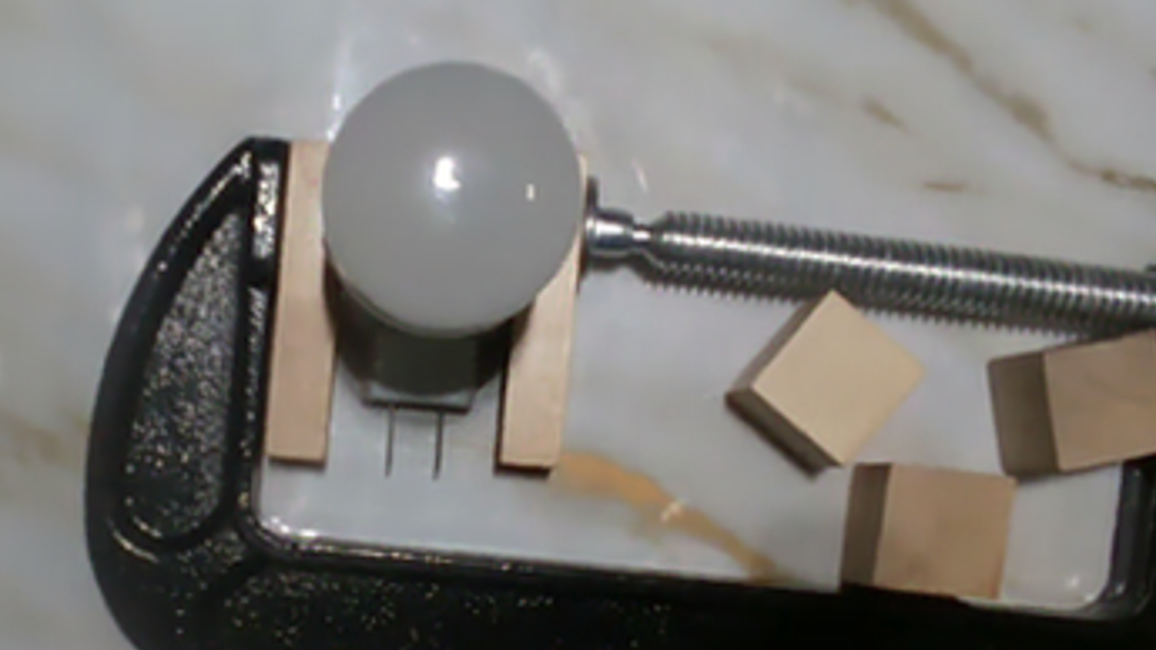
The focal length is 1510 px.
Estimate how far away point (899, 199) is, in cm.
38.4
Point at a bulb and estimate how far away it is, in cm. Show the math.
Pixel: (450, 202)
Endpoints: (452, 65), (452, 336)
Size in pixels = 336 − 65 = 271 px
Actual size ≈ 4.9 cm
Depth = focal length × actual size ÷ size in pixels = 1510 × 4.9 ÷ 271 = 27.3 cm
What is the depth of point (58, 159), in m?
0.382
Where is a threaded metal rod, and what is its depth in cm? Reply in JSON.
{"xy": [695, 252], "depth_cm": 36.7}
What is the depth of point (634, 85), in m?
0.383
